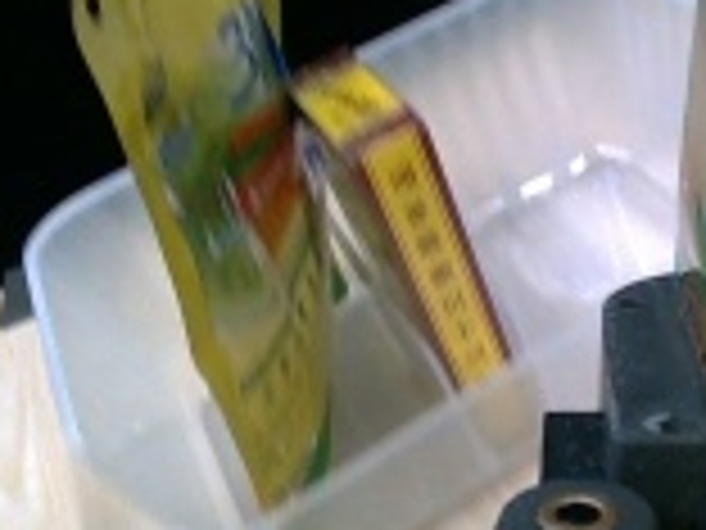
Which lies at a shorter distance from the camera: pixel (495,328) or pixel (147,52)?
pixel (147,52)
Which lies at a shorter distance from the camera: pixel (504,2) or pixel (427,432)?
pixel (427,432)
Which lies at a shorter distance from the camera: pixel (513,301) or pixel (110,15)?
pixel (110,15)
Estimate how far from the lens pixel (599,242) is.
approx. 394 millimetres
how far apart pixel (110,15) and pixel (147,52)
approx. 10 millimetres
